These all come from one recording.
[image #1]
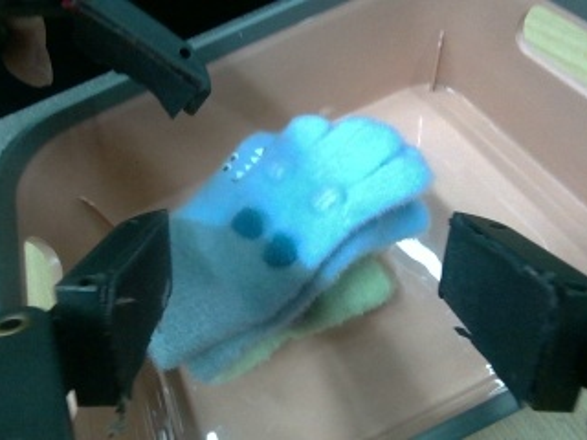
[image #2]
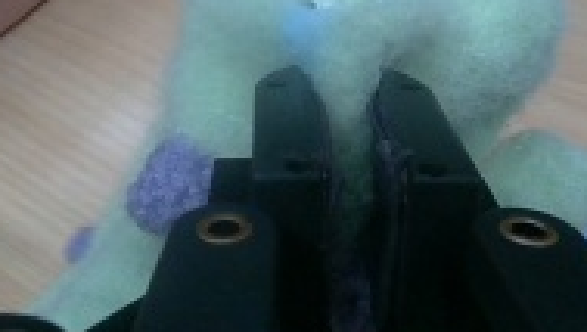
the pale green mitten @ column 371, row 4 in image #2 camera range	0.089 metres
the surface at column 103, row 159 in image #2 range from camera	0.253 metres
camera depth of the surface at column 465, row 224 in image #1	0.089 metres
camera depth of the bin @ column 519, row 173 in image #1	0.229 metres
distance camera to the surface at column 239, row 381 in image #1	0.194 metres
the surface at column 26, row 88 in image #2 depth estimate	0.270 metres
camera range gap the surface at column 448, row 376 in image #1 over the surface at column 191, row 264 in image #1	0.032 metres
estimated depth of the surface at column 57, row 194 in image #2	0.246 metres
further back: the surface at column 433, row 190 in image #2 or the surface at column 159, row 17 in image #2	the surface at column 159, row 17 in image #2
